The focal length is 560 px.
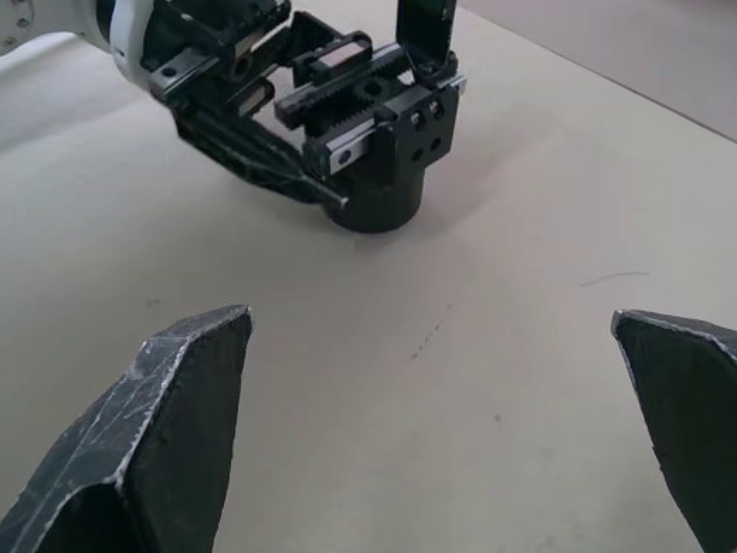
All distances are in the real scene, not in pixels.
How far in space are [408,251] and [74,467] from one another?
0.184m

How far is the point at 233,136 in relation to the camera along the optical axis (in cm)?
22.1

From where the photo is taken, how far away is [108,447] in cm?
6.2

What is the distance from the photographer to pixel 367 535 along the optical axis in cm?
16.8

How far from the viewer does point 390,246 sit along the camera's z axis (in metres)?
0.237

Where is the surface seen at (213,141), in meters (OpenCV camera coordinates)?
(-0.062, -0.054, 0.226)

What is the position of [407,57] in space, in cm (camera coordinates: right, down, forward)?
(1.6, -8.7, 21.9)

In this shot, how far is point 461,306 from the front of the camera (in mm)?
219

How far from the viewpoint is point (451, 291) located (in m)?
0.224

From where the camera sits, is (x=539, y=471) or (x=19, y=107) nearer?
(x=539, y=471)

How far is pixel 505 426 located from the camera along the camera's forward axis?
188 mm

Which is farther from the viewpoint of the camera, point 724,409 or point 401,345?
point 401,345

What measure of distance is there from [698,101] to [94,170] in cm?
32.8

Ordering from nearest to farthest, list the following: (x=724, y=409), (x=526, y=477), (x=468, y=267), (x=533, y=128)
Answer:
(x=724, y=409)
(x=526, y=477)
(x=468, y=267)
(x=533, y=128)

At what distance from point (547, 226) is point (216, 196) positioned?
149mm

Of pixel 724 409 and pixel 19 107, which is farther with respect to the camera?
pixel 19 107

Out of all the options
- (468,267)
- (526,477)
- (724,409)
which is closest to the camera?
(724,409)

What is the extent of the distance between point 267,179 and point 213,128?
0.029 meters

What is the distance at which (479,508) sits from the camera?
0.172 metres

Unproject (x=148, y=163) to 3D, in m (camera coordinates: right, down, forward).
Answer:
(-0.103, -0.053, 0.265)

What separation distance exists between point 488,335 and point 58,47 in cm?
29.4

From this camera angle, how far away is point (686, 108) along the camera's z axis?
0.306 metres

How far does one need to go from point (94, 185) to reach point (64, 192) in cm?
1.3
